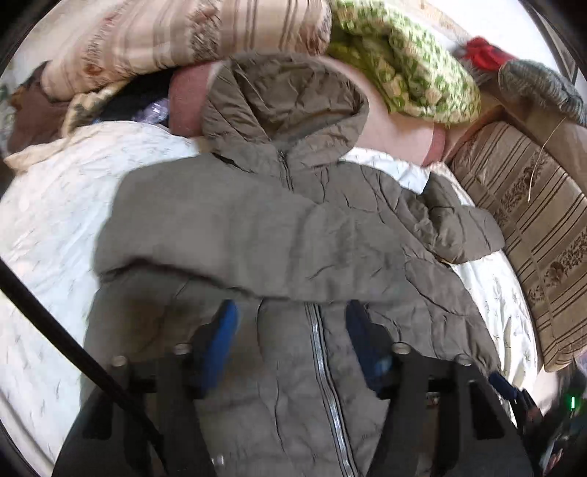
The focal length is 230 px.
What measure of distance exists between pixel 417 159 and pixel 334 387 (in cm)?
64.9

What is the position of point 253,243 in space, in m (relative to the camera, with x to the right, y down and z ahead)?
(-0.046, -0.002, 0.263)

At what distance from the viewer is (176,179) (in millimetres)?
267

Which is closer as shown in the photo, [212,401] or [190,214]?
[212,401]

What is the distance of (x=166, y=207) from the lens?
23.1cm

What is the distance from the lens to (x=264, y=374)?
17.8cm

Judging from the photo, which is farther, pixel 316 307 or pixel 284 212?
pixel 284 212

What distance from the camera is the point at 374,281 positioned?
262 millimetres

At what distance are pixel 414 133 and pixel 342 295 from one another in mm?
539

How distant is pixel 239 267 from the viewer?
238 millimetres

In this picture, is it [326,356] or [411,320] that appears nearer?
[326,356]

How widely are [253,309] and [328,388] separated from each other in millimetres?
107

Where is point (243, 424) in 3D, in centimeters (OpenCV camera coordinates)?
(-4.2, 15.1, 14.4)

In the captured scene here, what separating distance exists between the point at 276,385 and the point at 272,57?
0.441 meters

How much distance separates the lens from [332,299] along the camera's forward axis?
0.784 ft

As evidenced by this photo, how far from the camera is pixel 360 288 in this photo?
25.4 centimetres

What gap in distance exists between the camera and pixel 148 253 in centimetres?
19.7
